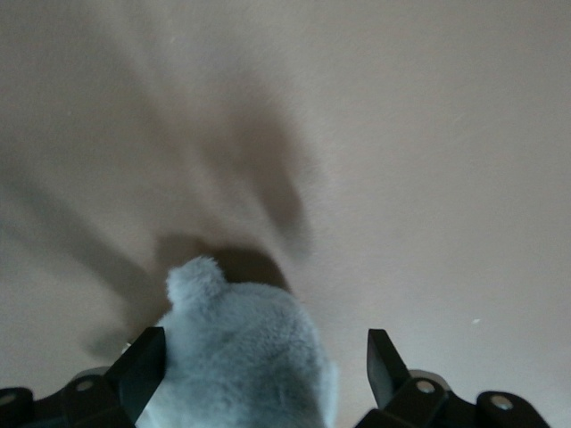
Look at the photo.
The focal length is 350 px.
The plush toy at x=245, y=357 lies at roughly 5 in from the camera.
